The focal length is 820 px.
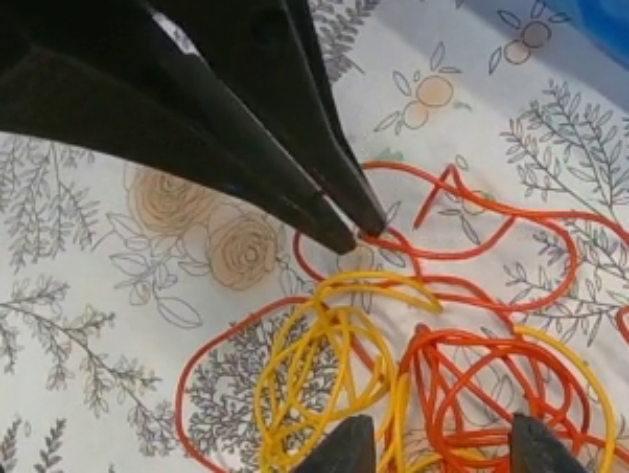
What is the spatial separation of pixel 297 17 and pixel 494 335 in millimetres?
101

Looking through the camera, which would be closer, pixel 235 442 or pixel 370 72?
pixel 235 442

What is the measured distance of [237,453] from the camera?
0.847 ft

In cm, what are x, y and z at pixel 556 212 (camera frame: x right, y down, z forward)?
(7.1, -0.7, 23.6)

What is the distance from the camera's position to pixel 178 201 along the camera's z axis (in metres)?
0.305

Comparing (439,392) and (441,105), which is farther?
(441,105)

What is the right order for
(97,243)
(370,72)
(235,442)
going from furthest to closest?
(97,243), (370,72), (235,442)

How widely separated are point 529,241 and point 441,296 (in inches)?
1.21

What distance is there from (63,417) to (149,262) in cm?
6.1

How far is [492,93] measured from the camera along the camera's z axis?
0.261 m

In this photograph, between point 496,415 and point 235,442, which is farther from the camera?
point 235,442

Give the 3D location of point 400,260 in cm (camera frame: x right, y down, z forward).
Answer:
(2.7, 0.8, 25.5)

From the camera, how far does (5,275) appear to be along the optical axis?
1.090 feet

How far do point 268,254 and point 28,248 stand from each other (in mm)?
106

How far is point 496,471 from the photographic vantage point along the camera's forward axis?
0.706 ft

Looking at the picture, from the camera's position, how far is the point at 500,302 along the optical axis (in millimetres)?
234

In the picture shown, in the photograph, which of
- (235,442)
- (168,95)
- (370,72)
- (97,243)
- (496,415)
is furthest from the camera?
(97,243)

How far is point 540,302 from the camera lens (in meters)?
0.228

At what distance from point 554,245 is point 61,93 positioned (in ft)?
0.454

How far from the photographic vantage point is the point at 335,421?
246 millimetres

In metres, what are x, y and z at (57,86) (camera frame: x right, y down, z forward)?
(-0.045, -0.026, 0.158)

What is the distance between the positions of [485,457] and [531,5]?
14.5 cm

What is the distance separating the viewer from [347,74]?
0.951ft
